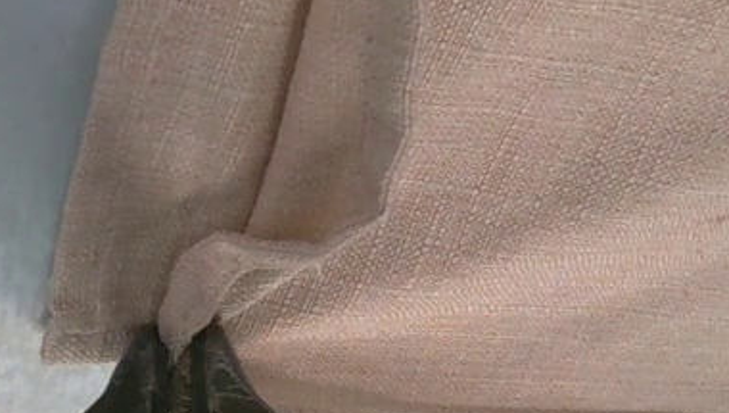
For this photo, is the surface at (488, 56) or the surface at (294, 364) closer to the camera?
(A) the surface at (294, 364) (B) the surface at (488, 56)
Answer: B
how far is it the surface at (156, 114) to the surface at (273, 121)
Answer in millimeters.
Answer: 19 millimetres
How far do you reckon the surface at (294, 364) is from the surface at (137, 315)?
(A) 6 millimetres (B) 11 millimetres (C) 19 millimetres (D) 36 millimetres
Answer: D
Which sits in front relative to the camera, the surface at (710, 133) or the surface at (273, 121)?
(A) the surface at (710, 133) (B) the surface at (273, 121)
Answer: B
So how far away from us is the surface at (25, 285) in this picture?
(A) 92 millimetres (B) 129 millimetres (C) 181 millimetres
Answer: B
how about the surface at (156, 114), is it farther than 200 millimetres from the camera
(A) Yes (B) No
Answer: B
